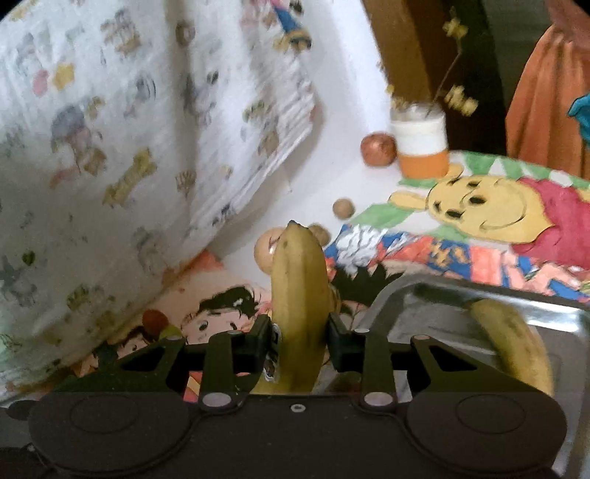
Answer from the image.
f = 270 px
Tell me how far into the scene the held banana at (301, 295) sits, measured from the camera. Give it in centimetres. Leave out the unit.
12.1
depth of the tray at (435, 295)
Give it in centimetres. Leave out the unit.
20.5
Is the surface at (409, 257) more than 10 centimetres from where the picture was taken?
yes
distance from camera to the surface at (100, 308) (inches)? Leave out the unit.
9.9
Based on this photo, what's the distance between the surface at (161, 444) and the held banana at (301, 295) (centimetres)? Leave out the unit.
8.9
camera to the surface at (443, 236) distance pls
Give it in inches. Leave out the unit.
10.5
